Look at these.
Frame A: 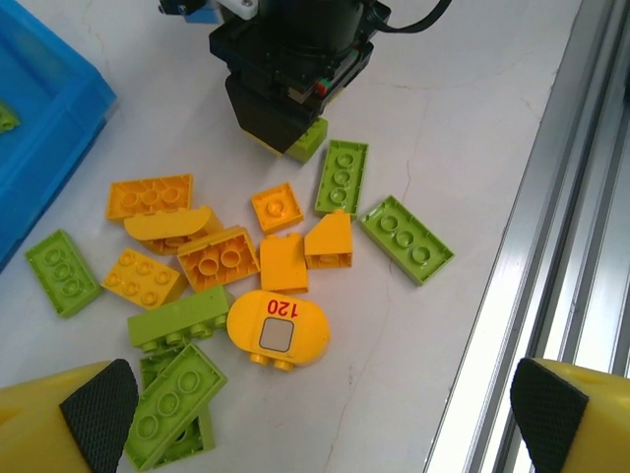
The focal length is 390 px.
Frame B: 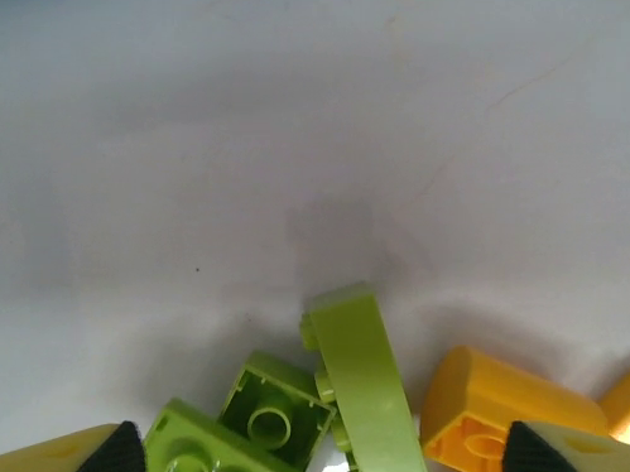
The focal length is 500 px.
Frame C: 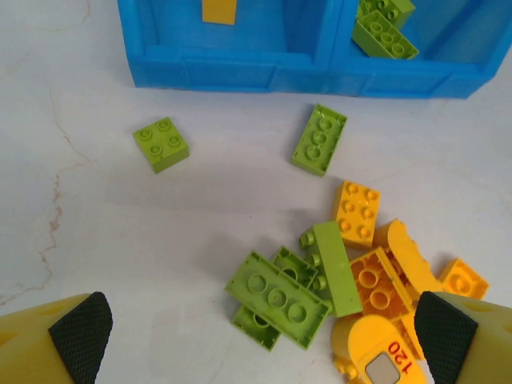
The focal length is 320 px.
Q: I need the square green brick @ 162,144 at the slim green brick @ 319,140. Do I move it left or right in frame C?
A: Right.
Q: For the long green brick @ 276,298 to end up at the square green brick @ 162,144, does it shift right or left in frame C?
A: Left.
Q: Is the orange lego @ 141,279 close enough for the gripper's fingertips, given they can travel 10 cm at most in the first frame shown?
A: No.
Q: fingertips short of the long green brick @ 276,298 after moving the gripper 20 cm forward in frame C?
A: No.
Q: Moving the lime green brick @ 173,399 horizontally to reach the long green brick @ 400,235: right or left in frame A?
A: Right.
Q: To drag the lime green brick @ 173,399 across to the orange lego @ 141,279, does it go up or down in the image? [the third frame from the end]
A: Up.
